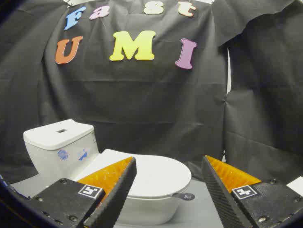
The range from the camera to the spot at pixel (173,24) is 91.7cm.
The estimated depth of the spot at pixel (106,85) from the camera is 108.8cm.
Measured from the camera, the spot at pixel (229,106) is 87.9cm away.
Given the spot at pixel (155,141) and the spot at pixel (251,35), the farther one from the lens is the spot at pixel (155,141).
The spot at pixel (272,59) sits 37.0cm from the camera.
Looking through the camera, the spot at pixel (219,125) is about 98.6cm away.
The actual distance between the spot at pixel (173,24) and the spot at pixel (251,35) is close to 72.1cm.
